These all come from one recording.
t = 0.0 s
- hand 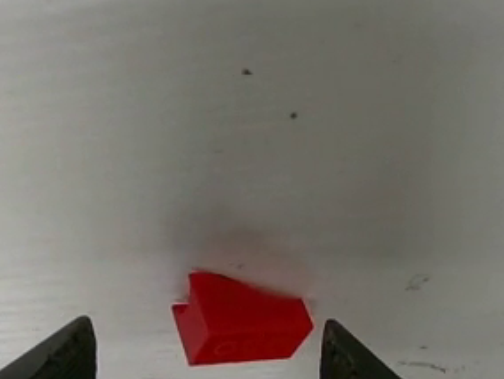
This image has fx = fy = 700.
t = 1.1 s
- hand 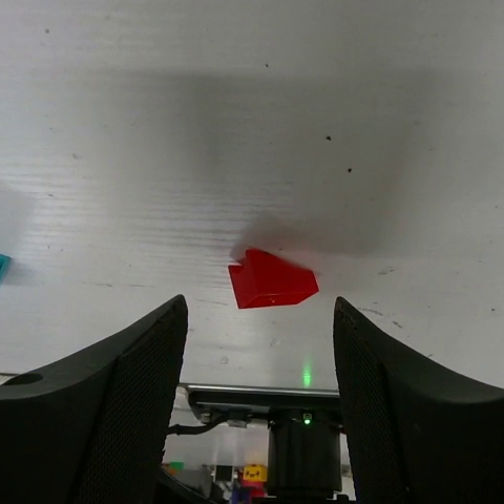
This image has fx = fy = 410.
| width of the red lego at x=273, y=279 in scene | 21 millimeters |
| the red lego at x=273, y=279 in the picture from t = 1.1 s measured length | 35 millimeters |
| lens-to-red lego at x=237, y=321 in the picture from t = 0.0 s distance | 180 millimeters |
